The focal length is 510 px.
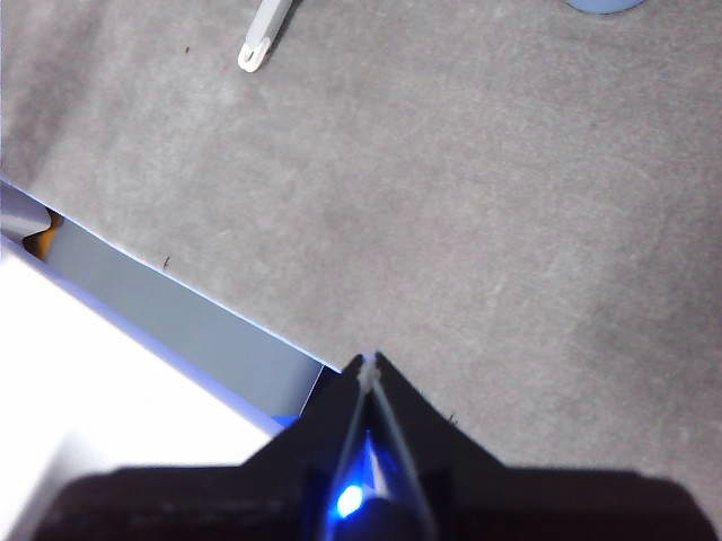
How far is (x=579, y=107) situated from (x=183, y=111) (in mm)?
267

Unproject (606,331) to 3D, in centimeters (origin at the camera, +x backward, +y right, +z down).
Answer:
(-23.8, 11.0, 2.9)

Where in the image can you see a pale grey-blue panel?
(179, 321)

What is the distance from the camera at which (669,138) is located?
0.239 m

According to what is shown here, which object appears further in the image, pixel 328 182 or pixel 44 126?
pixel 44 126

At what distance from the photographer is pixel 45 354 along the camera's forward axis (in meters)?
0.392

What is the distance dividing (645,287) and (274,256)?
0.672 ft

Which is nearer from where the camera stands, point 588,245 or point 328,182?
point 588,245

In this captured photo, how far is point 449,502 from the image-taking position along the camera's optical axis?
60mm

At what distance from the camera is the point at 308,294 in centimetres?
30.5

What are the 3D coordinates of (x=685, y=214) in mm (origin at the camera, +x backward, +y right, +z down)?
(-232, 143, -25)

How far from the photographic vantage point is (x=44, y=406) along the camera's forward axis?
1.260ft

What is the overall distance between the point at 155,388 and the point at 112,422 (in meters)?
0.044

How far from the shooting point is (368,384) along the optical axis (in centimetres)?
11.2

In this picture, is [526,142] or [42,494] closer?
[526,142]

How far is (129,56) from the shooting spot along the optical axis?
0.402 meters

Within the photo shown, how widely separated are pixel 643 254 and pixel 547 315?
2.00 inches

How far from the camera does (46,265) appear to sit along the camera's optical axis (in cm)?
42.3
